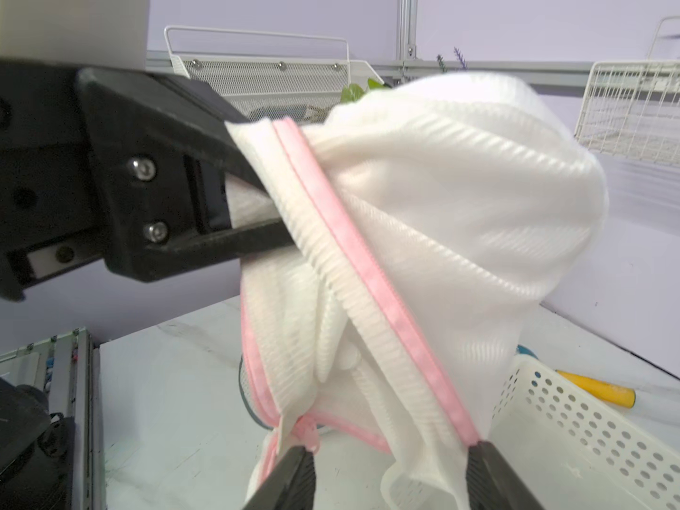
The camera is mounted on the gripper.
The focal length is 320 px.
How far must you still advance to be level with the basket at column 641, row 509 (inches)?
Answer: 5.8 in ahead.
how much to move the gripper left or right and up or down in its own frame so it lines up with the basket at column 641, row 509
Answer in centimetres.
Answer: The gripper should go 27.7 cm to the right and 28.0 cm down.
